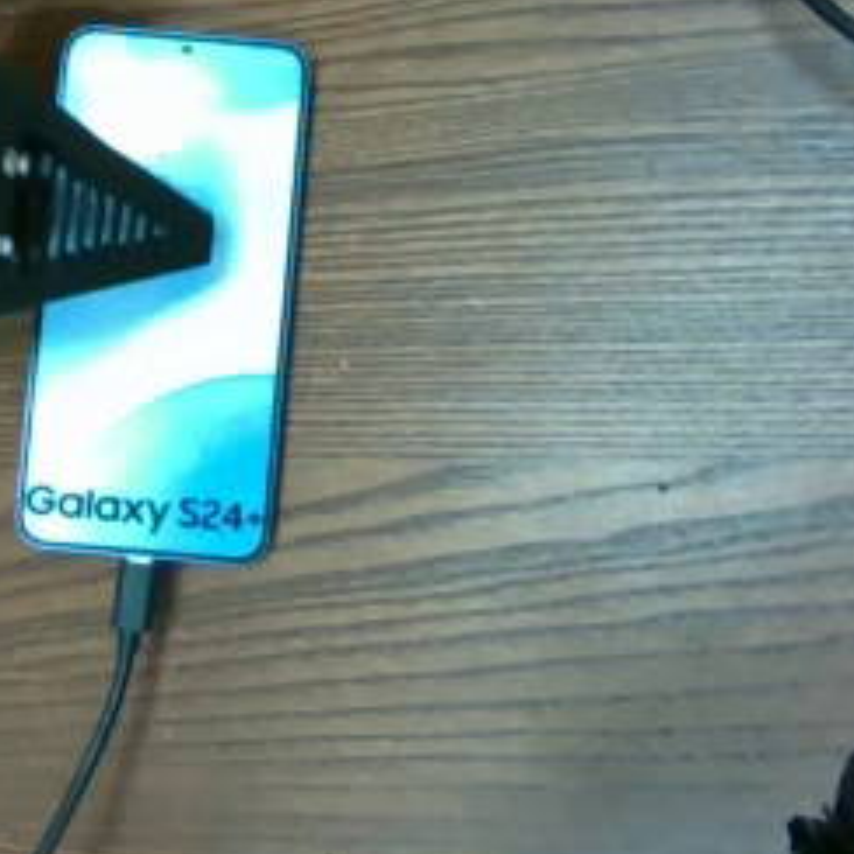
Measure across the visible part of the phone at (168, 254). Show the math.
True span ~ 15.9 cm
Endpoints: (144, 554), (187, 37)
Span in the image = sqrt((187 - 144)**2 + (554 - 37)**2) = 519 px
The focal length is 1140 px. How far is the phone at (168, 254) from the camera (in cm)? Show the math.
Depth = focal length * true span / span in the image = 1140 * 15.9 / 519 = 34.9 cm
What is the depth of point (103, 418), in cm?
34.8
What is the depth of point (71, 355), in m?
0.35
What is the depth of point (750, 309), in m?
0.30
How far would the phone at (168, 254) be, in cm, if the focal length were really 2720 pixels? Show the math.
Depth = focal length * true span / span in the image = 2720 * 15.9 / 519 = 83.3 cm
